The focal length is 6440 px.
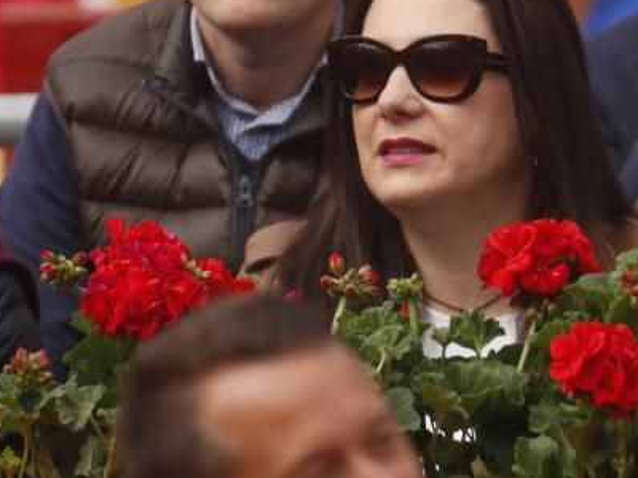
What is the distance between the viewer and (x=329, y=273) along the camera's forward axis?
9732 millimetres

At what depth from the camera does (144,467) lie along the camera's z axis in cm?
678

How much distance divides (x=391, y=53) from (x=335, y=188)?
1.28 feet

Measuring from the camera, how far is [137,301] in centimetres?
853

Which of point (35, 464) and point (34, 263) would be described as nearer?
point (35, 464)

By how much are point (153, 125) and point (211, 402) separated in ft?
15.0

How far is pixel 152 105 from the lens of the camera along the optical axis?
11.2 m

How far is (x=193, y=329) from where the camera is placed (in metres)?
6.74

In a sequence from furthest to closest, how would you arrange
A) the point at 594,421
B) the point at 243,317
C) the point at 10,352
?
the point at 10,352 > the point at 594,421 > the point at 243,317

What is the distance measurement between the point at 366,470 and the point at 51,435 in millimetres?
2069

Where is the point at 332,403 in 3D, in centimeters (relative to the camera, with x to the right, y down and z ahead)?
(1, 17, 654)

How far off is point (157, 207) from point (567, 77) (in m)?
1.43

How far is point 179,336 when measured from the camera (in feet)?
22.1

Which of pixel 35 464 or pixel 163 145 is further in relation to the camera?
pixel 163 145

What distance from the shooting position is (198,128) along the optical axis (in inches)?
438

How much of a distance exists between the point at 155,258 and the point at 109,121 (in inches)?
102

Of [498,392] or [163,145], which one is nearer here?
[498,392]

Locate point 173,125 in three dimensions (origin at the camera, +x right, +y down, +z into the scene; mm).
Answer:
(-253, -198, 11152)

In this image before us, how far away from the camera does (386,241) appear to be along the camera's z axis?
10023 mm

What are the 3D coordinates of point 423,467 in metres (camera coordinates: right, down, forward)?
(0.14, 0.30, 8.43)

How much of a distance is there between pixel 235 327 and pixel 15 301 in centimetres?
349

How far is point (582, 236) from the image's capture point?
29.3 ft

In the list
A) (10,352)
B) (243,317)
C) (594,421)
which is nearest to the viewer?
(243,317)
